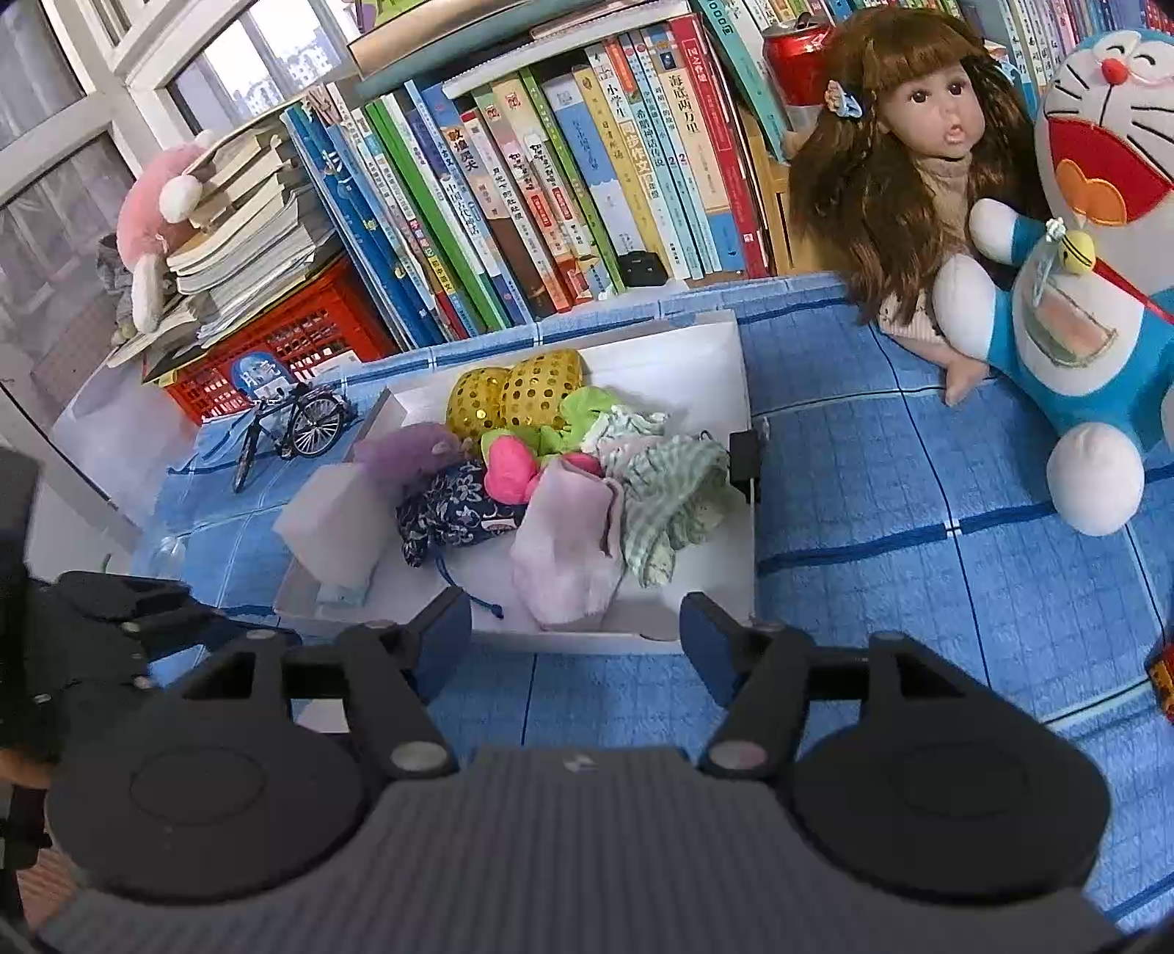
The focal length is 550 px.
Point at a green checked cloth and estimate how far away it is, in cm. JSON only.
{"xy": [674, 485], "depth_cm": 23.4}
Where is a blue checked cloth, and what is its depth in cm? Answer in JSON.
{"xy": [902, 511], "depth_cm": 24.4}
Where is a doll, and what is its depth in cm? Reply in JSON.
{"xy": [923, 127], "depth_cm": 22.8}
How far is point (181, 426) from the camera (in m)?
0.617
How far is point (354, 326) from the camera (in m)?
0.484
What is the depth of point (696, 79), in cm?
31.6
